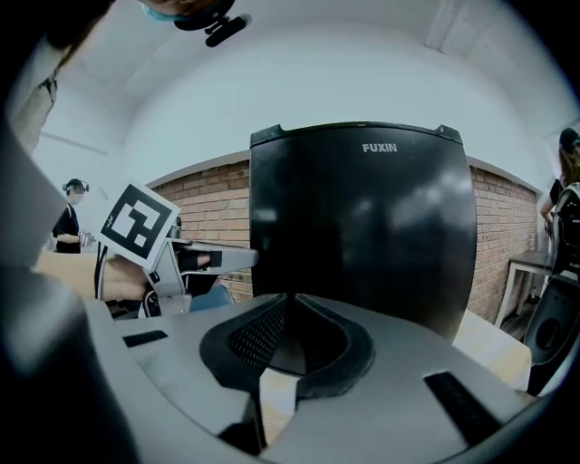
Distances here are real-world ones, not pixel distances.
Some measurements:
line length the point at (378, 266) to the point at (320, 104) ... 72.3 cm
the point at (357, 182) depth estimate ... 17.0 cm
farther item, the point at (404, 161) vs the point at (199, 127) ... the point at (199, 127)
the point at (320, 104) or the point at (378, 266) farther away ... the point at (320, 104)
the point at (270, 208) z distance from camera ... 20.5 cm
camera depth of the point at (236, 195) ... 74.1 cm
